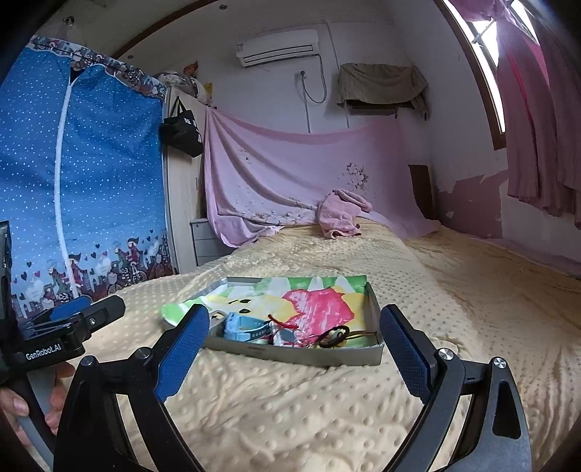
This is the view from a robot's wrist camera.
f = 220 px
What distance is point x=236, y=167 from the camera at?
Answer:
1685mm.
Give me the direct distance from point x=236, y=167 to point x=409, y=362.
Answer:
1817mm.
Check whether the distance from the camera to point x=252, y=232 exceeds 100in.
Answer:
No.
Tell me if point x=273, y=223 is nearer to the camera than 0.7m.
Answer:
No.
